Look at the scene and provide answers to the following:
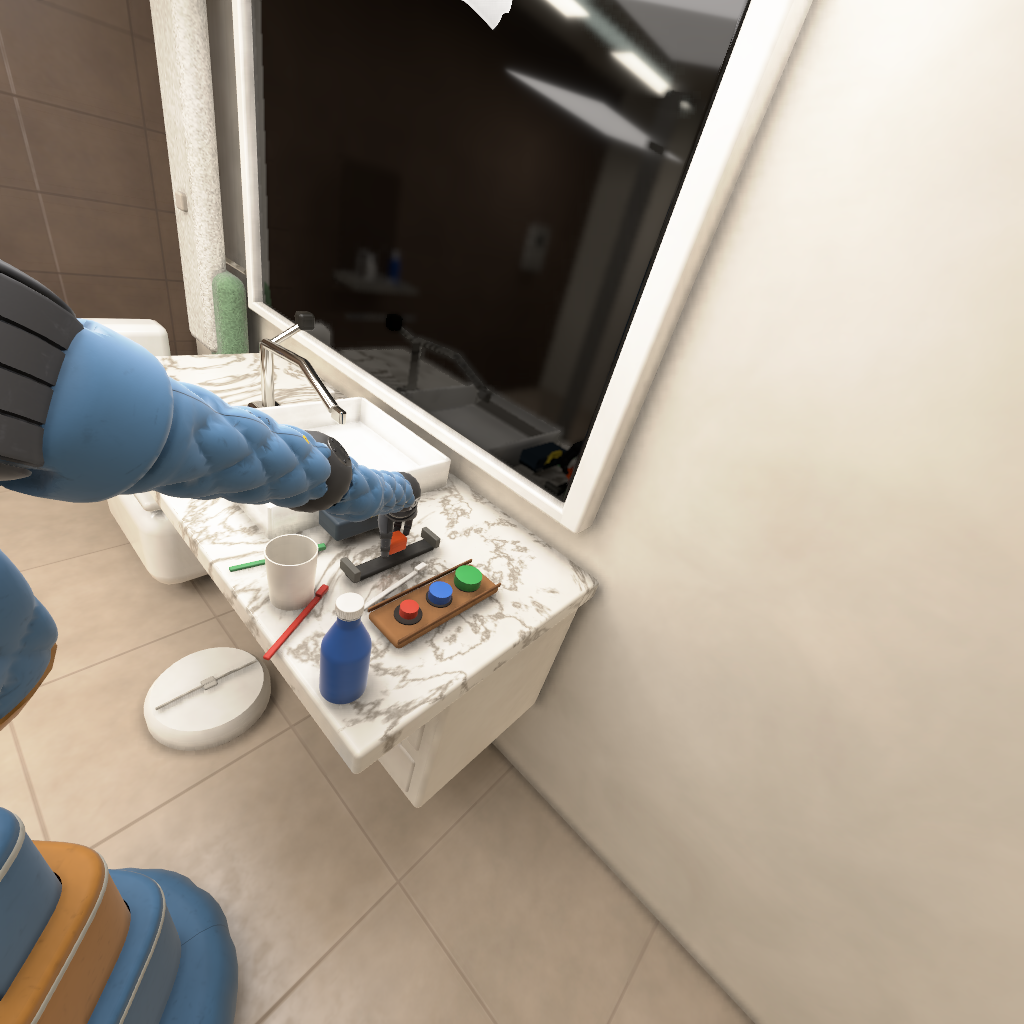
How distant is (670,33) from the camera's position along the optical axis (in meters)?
0.748

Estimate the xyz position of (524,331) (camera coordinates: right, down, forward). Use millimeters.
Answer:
(29, -417, 1085)

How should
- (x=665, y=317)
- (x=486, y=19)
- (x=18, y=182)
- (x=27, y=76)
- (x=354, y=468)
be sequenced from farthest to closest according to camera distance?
(x=18, y=182)
(x=27, y=76)
(x=486, y=19)
(x=665, y=317)
(x=354, y=468)

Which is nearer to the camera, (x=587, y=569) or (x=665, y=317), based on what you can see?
(x=665, y=317)

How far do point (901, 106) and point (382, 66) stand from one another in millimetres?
1121

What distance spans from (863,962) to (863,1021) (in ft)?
0.576

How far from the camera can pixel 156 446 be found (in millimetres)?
282

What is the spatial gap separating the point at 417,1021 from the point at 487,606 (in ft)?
3.351

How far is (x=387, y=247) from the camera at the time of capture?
1.307 metres

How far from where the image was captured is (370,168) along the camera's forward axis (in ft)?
4.155

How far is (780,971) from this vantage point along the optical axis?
3.813 feet

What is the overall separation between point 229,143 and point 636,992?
3075 millimetres

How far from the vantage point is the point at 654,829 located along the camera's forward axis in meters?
1.311

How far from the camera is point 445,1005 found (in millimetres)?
1148

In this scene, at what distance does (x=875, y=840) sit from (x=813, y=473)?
0.747 meters

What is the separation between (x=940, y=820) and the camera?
842mm

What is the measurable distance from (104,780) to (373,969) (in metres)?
0.922

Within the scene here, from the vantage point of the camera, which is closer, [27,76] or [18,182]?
[27,76]

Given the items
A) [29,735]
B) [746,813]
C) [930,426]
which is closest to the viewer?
[930,426]

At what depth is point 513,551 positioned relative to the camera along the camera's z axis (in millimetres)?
1213

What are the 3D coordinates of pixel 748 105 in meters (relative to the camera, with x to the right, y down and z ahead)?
(0.348, -0.599, 0.692)

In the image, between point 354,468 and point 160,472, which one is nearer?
point 160,472

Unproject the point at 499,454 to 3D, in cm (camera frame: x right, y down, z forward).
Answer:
(-3.3, -15.2, 124.4)
